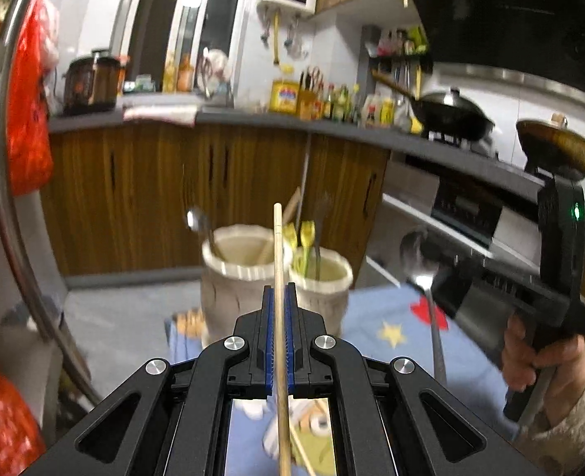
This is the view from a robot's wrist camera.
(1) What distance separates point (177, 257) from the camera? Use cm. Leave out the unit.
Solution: 107.6
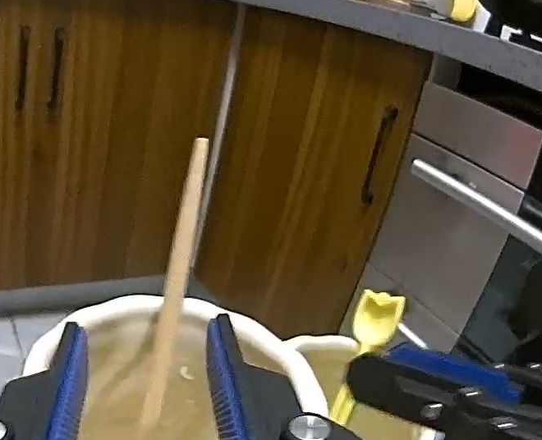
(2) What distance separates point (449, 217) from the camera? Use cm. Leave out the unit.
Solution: 65.8
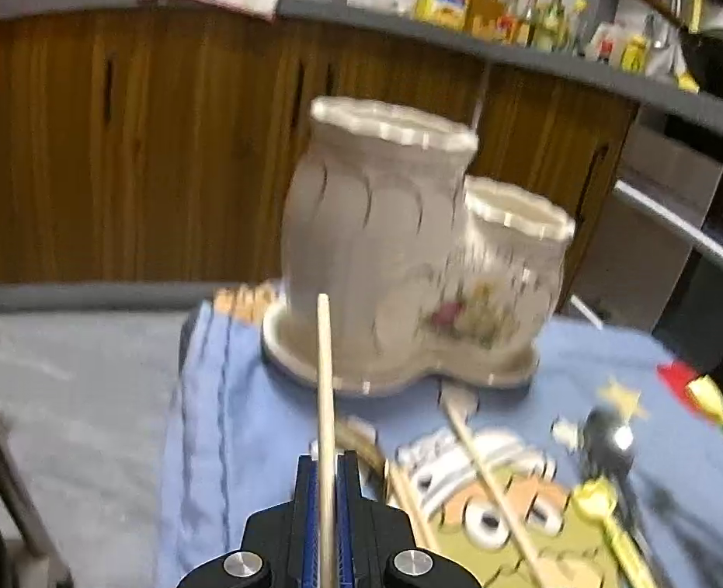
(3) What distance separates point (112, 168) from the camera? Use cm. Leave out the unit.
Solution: 92.2
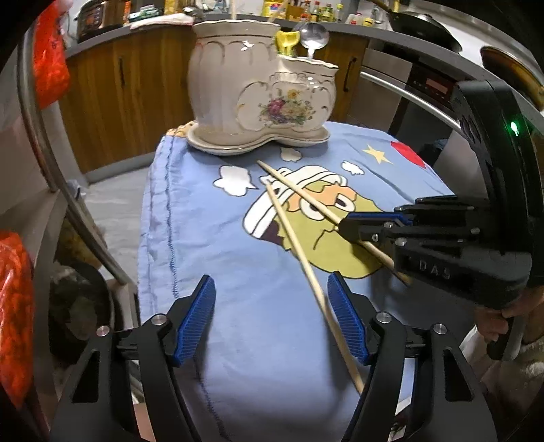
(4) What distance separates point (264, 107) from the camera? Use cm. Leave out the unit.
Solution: 18.5
